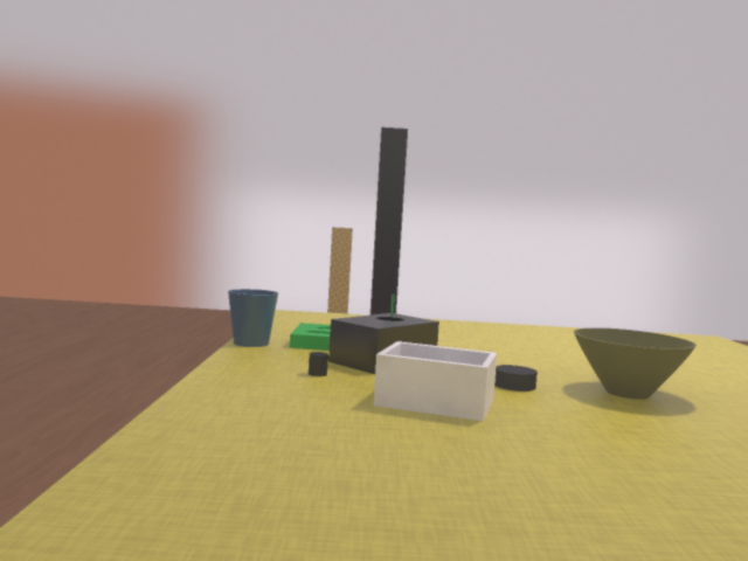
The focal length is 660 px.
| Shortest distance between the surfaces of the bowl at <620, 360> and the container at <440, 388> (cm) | 13.4 |
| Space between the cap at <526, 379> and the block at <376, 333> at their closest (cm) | 12.2 |
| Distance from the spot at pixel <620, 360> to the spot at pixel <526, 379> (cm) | 11.8 |
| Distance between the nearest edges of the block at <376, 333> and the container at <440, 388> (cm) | 6.7 |
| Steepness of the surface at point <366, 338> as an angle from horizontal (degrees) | 90 |
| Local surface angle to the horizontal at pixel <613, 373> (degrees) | 56 |
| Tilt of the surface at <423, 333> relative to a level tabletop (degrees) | 90 |
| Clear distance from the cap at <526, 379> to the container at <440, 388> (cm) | 6.4 |
